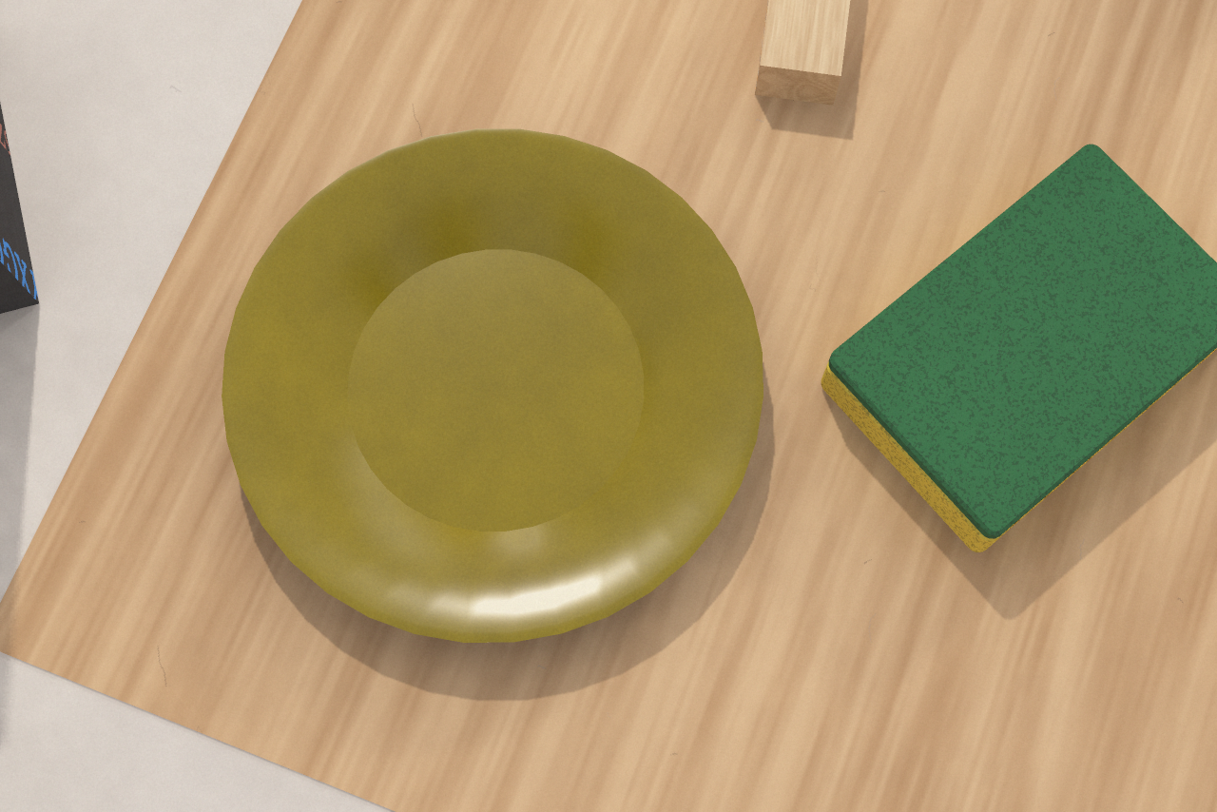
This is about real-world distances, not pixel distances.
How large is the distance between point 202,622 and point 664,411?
147 millimetres

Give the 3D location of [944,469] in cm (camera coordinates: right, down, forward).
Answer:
(9.4, 1.8, 46.7)

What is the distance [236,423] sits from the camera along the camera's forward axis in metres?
0.48

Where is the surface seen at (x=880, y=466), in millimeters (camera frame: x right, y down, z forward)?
(81, 18, 493)

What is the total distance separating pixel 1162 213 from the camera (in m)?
0.49

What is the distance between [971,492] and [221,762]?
223 millimetres

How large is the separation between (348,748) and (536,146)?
18.6 cm

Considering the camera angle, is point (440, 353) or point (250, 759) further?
point (440, 353)

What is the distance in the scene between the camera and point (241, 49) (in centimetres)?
53.4

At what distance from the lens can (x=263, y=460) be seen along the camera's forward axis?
478mm

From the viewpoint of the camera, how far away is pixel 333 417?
1.609 ft

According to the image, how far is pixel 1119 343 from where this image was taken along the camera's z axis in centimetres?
47.8

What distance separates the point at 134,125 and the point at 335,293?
92 millimetres

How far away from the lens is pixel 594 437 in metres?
0.49

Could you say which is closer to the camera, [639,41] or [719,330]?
[719,330]

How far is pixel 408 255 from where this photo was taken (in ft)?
1.66

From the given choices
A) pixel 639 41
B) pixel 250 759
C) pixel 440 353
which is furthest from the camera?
pixel 639 41
